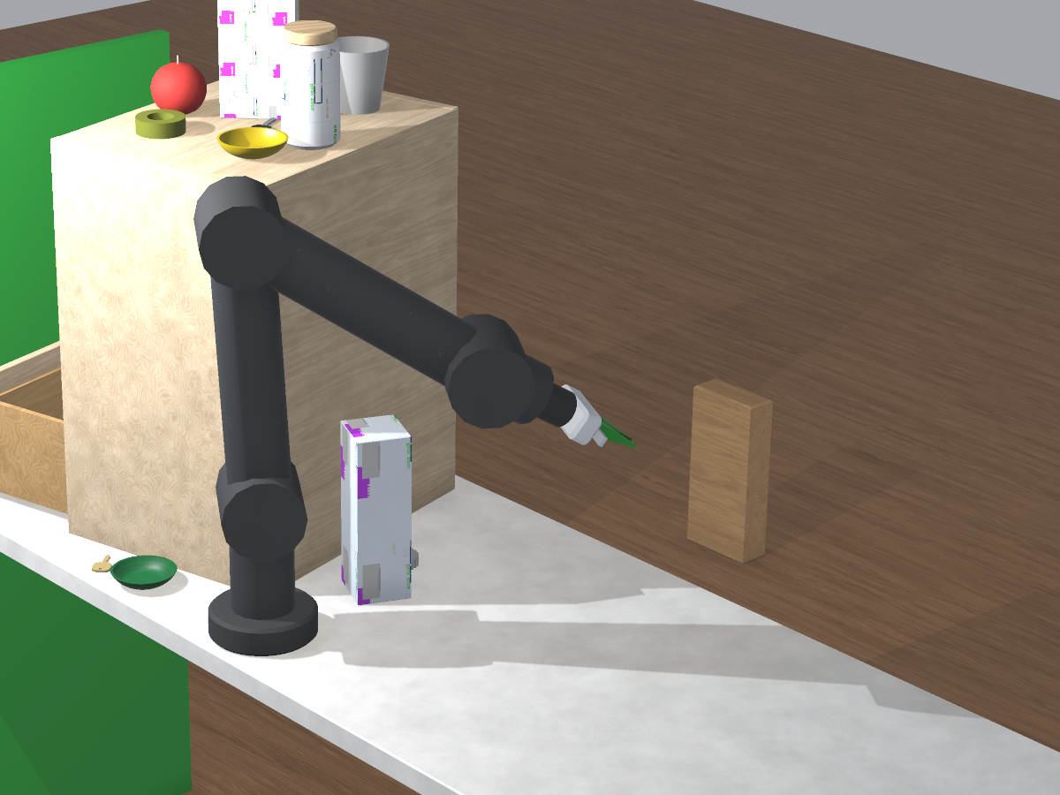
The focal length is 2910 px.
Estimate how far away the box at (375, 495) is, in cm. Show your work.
Actual size ≈ 22.2 cm
Opposite edges: (375, 417), (377, 602)
Size in the image = √((377 − 375)² + (602 − 417)²) = 185 px
Depth = focal length × actual size / size in the image = 2910 × 22.2 / 185 = 349.2 cm
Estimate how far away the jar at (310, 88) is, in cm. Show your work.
Actual size ≈ 14.9 cm
Opposite edges: (310, 20), (310, 149)
Size in the image = 149 − 20 = 129 px
Depth = focal length × actual size / size in the image = 2910 × 14.9 / 129 = 336.1 cm
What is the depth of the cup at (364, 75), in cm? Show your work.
Actual size ≈ 5.4 cm
Opposite edges: (340, 75), (384, 75)
Size in the image = 384 − 340 = 44 px
Depth = focal length × actual size / size in the image = 2910 × 5.4 / 44 = 357.1 cm
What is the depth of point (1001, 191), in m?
7.34
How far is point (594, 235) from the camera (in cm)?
697.2
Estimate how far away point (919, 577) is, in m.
5.26
